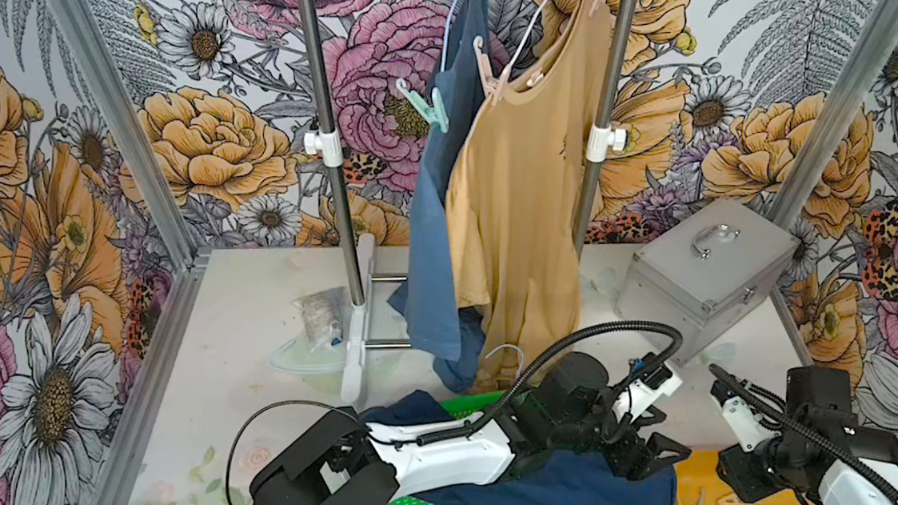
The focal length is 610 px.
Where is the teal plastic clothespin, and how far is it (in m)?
(435, 112), 0.630 m
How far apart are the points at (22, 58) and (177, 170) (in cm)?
34.0
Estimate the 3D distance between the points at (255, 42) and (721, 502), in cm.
99.0
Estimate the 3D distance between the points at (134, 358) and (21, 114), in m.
0.453
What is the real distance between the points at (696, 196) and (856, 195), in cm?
26.5
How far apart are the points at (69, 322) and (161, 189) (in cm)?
32.7
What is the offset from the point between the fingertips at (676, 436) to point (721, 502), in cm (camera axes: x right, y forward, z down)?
10.2, 9.9, 11.9
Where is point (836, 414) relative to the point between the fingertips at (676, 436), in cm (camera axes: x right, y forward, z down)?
11.3, -14.8, -5.6
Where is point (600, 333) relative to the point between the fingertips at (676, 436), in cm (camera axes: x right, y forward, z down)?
-14.2, -17.4, -14.2
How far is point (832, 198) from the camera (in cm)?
106.6
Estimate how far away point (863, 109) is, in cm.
98.4
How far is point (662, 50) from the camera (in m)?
0.958
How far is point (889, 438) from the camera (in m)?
0.575
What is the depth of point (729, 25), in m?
0.929
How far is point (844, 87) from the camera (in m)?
0.980
